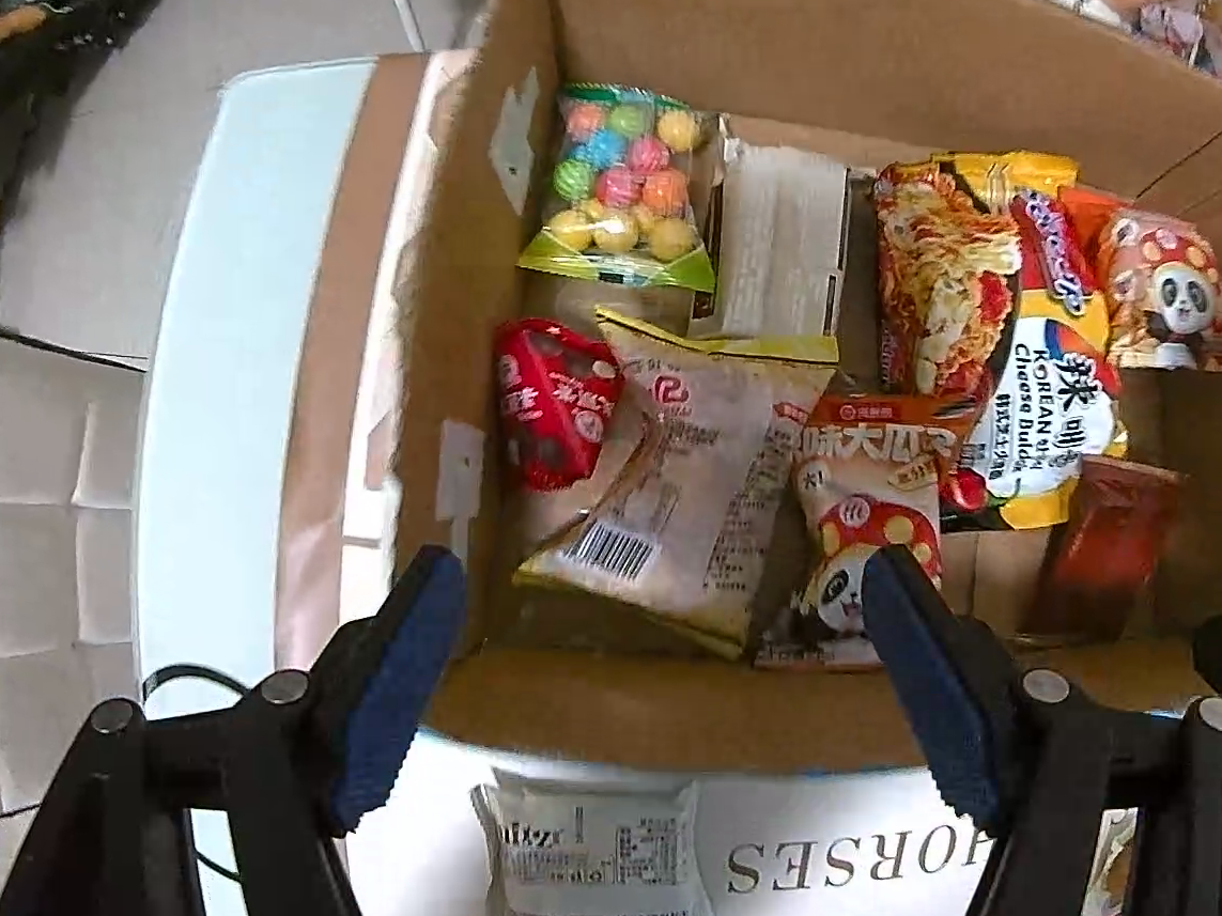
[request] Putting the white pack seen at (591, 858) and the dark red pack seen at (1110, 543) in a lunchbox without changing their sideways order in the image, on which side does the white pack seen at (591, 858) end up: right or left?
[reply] left
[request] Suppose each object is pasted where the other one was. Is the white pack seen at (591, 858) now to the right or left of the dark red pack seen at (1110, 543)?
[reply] right
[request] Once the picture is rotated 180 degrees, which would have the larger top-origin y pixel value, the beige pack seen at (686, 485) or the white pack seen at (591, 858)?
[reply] the beige pack
